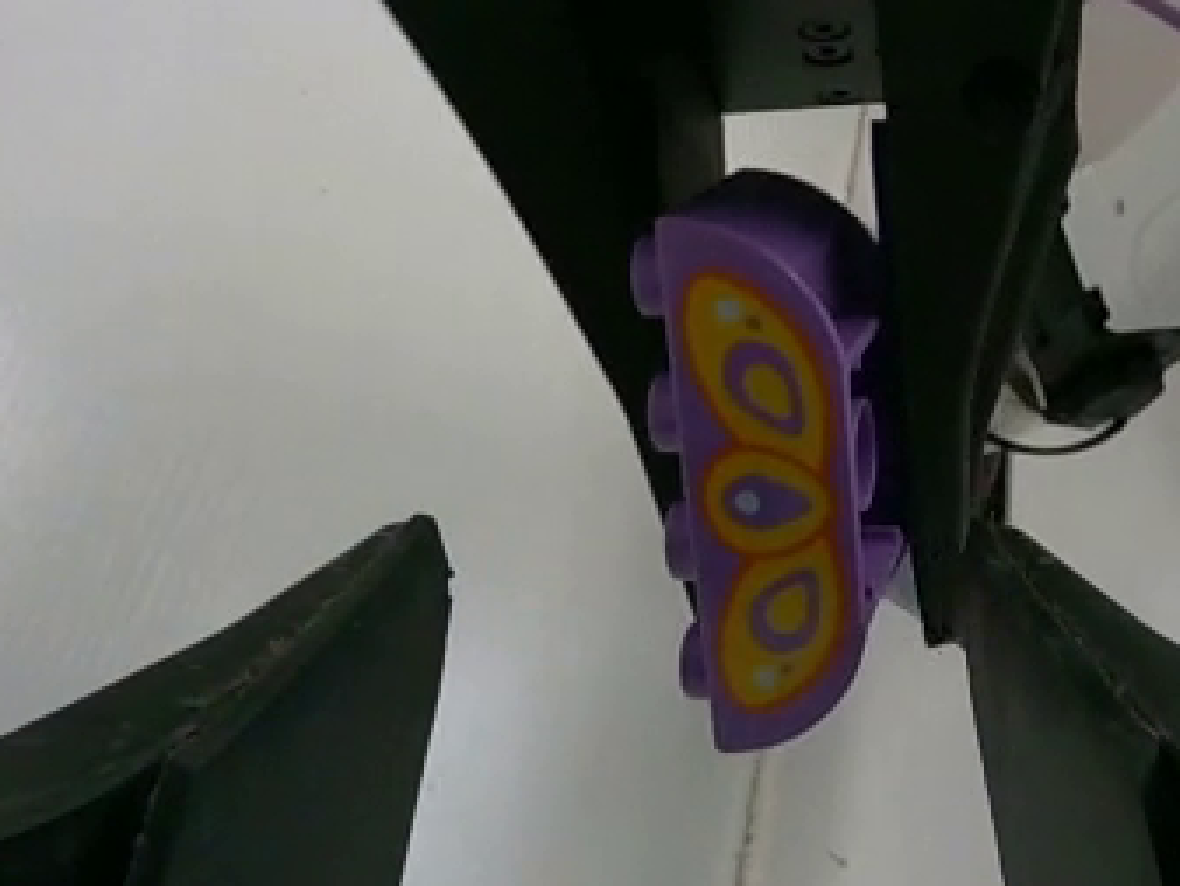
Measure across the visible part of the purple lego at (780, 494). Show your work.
Actual span ≈ 6.4 cm
Opposite edges: (743, 173), (807, 726)
Apparent span = √((807 - 743)² + (726 - 173)²) = 557 px
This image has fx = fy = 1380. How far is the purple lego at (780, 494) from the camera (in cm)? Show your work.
Depth = focal length · actual span / apparent span = 1380 · 6.4 / 557 = 15.9 cm
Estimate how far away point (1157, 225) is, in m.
0.494
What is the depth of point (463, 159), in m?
0.536
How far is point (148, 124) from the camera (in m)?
0.444
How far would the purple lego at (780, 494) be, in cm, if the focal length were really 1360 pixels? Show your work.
Depth = focal length · actual span / apparent span = 1360 · 6.4 / 557 = 15.6 cm
